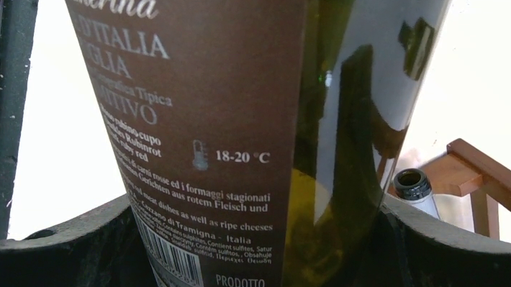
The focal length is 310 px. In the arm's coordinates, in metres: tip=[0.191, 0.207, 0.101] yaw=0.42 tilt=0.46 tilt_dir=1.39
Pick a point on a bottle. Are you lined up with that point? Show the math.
Bottle: at (248, 52)
Going straight down, the gripper lands at: (229, 102)
Gap right in the picture ≈ -0.021 m (measured parallel to the ground, though from here the point appears right of the landing spot)
Gap up in the picture ≈ 0.078 m
Picture right, in the arm's axes = (cos(yaw), sin(yaw)) = (cos(0.42), sin(0.42)) = (0.913, 0.408)
Picture up, in the arm's axes = (-sin(yaw), cos(yaw)) = (-0.408, 0.913)
Move = gap right · picture right + gap up · picture up = -0.021 · (0.913, 0.408) + 0.078 · (-0.408, 0.913) = (-0.051, 0.063) m
Goal = tip + move = (0.191, 0.207) + (-0.051, 0.063) = (0.140, 0.270) m
Distance to move = √((-0.051)² + 0.063²) = 0.081 m
Lined up (within 0.02 m)? 0.081 ≥ 0.02, so no
